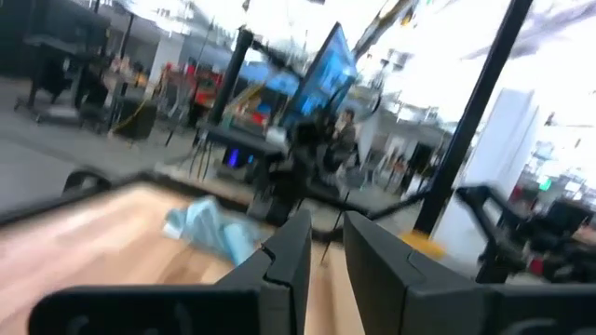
1. How much deeper does point (173, 123) sit in the image than point (82, 154) (m)?
1.87 metres
2. Distance of point (111, 321) from the lens (m)?
0.04 metres
3. Point (570, 33) — depth (m)?
3.26 metres
4. What's the depth to point (131, 63) (m)?
4.41 metres
5. what is distance between point (131, 63) and point (173, 123)
Measure in m.
1.03 metres
